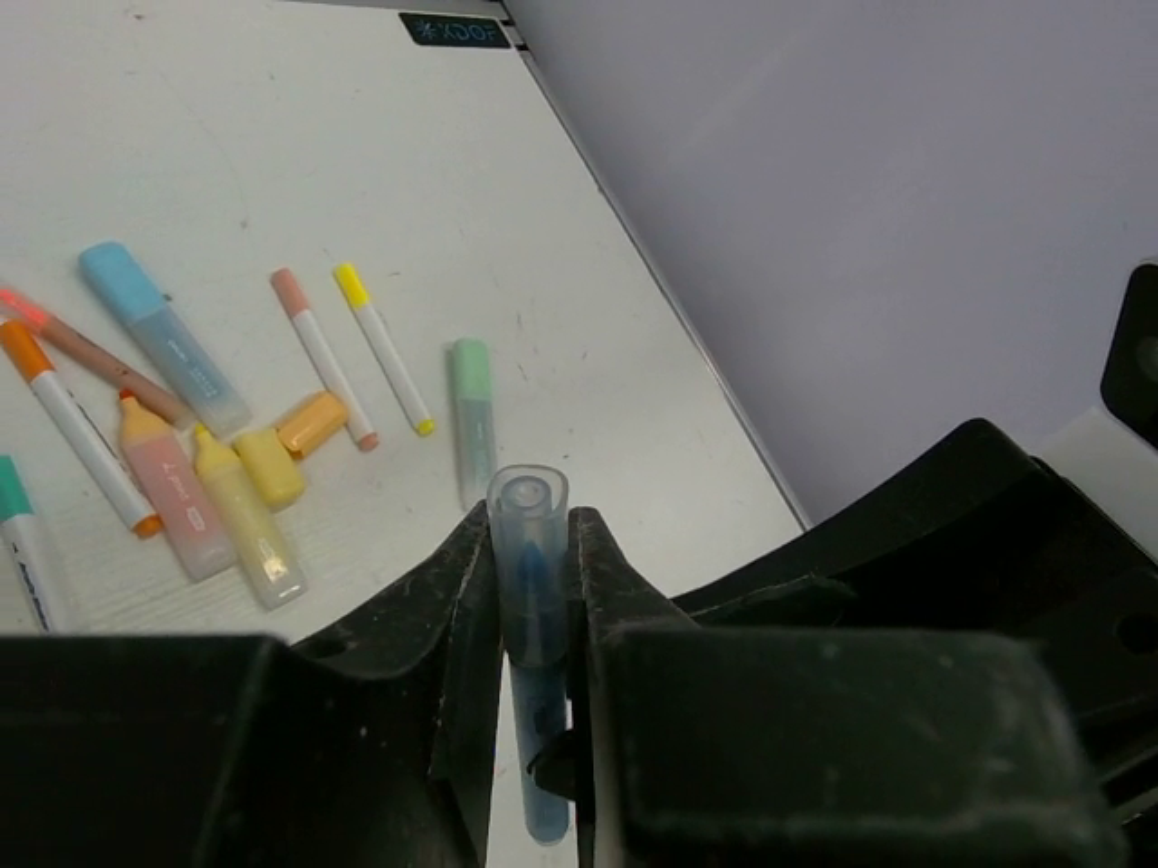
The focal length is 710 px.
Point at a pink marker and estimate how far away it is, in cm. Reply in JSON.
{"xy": [151, 447], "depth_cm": 34.9}
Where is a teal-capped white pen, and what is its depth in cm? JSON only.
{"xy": [33, 552], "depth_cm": 31.6}
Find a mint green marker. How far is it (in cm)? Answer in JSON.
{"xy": [467, 357], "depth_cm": 47.2}
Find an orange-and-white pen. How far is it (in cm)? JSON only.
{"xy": [98, 447], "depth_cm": 33.9}
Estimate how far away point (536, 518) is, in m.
0.107
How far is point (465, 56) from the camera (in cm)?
61.1
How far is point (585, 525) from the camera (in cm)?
12.8
